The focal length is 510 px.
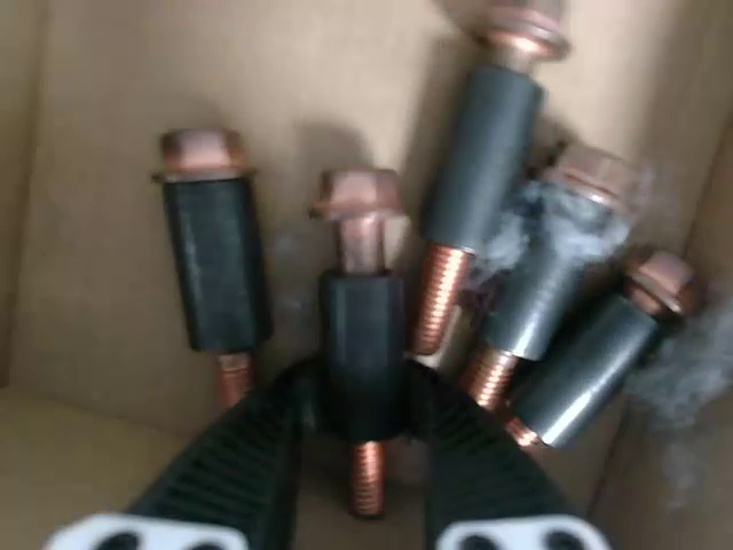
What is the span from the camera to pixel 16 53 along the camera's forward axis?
100 millimetres

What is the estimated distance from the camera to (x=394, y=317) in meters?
0.104

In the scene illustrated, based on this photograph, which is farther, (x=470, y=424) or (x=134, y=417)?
(x=134, y=417)

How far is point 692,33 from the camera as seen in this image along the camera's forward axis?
11.0 centimetres

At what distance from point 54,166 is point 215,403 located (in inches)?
2.56

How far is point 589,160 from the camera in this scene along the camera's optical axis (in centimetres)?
10.5

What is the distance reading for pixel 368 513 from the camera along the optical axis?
119 mm

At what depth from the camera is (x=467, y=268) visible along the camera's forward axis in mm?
114

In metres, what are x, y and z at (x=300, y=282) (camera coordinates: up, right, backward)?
(-0.002, -0.019, -0.121)

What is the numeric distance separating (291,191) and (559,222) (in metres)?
0.059

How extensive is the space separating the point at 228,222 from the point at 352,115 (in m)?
0.035

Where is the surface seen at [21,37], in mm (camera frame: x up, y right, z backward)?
(47, -70, -100)

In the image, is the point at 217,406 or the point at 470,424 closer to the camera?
the point at 470,424

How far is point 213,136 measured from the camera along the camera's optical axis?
0.343ft

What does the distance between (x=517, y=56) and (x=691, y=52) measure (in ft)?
0.133

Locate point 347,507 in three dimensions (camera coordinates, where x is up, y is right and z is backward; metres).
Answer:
(-0.054, -0.008, -0.121)

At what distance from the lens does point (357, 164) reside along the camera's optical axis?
4.56 inches

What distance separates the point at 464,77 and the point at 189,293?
0.075 meters

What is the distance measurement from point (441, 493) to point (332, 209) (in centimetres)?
5.4

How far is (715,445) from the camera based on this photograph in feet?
0.335
